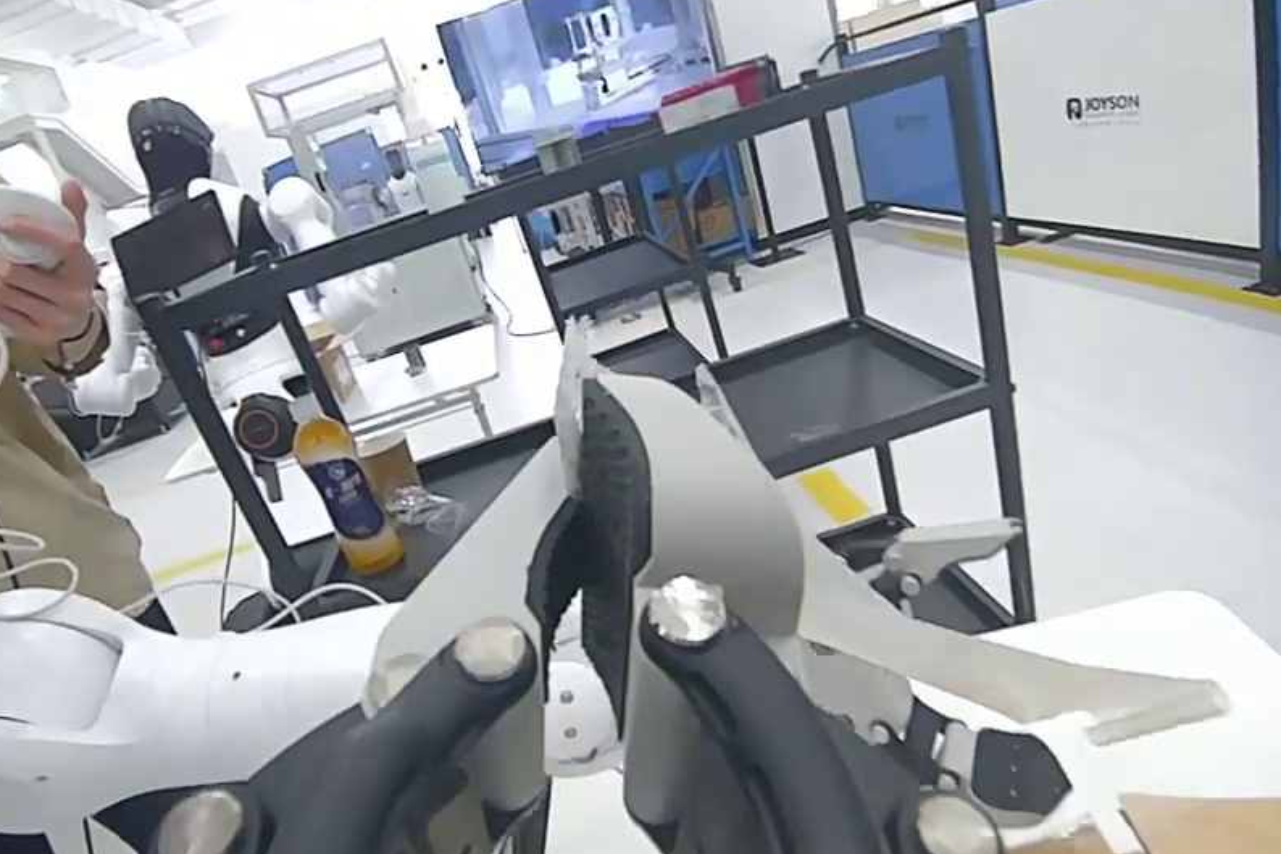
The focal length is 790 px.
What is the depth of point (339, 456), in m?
0.800
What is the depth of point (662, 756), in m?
0.091
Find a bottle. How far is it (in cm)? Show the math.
Location: (323, 447)
Edge pixels: (310, 420), (384, 569)
Size in pixels = √((384 − 310)² + (569 − 420)²) = 166 px
True size ≈ 17.1 cm
Distance = focal length × true size / size in pixels = 790 × 17.1 / 166 = 81.4 cm
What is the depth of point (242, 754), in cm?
39.0
